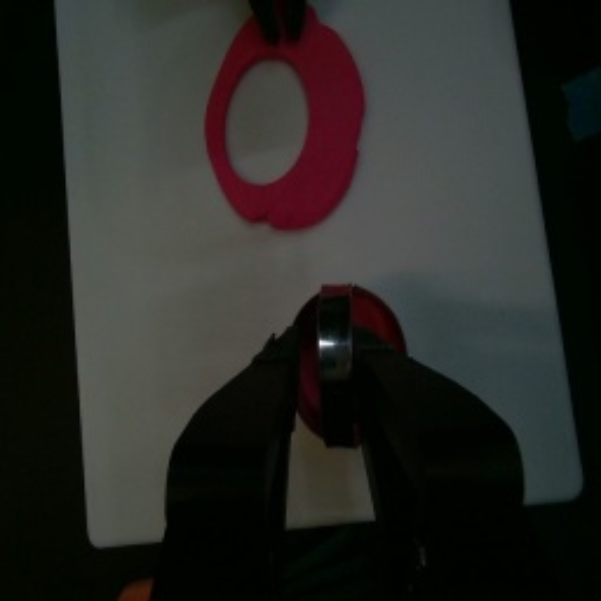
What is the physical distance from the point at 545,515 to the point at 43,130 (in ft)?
1.115

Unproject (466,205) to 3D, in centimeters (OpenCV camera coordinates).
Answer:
(8.8, -3.8, 19.4)

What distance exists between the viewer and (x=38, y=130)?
9.49 inches

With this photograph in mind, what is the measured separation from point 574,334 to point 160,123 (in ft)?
0.810

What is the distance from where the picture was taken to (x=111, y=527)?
0.709 ft

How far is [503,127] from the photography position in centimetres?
19.3

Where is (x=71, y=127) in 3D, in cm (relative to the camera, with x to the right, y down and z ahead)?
(-14.9, -8.4, 23.7)

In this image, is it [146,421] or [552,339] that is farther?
[146,421]

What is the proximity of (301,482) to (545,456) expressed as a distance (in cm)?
12.4

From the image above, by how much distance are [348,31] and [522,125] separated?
0.102m

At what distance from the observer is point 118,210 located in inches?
8.96

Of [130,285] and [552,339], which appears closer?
[552,339]

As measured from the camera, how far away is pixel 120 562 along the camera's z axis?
21.4 centimetres

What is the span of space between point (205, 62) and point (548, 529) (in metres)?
0.269

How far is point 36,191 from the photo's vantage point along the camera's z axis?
23.9cm

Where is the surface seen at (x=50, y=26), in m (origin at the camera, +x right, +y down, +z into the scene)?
(-0.167, -0.138, 0.244)

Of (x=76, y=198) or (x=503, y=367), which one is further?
(x=76, y=198)

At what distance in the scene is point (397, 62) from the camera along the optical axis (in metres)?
0.204

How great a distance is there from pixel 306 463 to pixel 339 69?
166 mm

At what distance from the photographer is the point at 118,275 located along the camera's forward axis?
22.5 cm

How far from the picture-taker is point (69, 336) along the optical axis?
0.749ft
